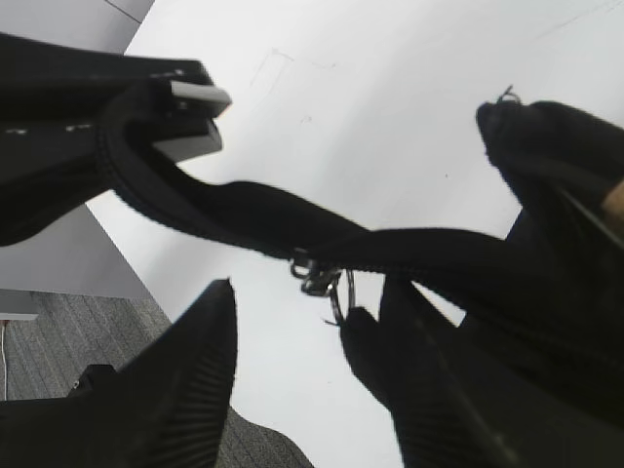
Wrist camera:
[request] How far into the scene is the point at column 528, row 91, counting from the camera? Reply in plain English.
[reply] Measured from the camera, the point at column 528, row 91 is 29.7 centimeters away.
[request] I need to know: is the point at column 555, row 93 nearer the camera than the point at column 395, row 409 is? (yes/no)
[reply] no
[request] Give me the direct distance from the point at column 528, row 91 to the point at column 388, row 424. Reply in plain English.
[reply] The actual distance between the point at column 528, row 91 and the point at column 388, row 424 is close to 22.6 centimeters.
[request] Distance of the point at column 224, row 363 from the lens? Reply in plain English.
[reply] In camera coordinates, the point at column 224, row 363 has a depth of 10.4 centimeters.
[request] Looking at this photo, is the point at column 477, row 133 farther from the camera than the point at column 27, row 372? (yes/no)
[reply] no
[request] Please tell me the depth of the point at column 388, row 424 as seen from the camera. Reply in plain English.
[reply] From where the picture was taken, the point at column 388, row 424 is about 30.5 centimeters away.
[request] distance the point at column 395, row 409 and the point at column 224, row 363
Reply in plain English.
[reply] A string stretched from the point at column 395, row 409 to the point at column 224, row 363 would measure 3.9 centimeters.
[request] Distance of the point at column 477, row 133 relative to the point at column 555, row 93? Reply in plain English.
[reply] Measured point to point, the point at column 555, row 93 and the point at column 477, row 133 are 4.9 centimeters apart.
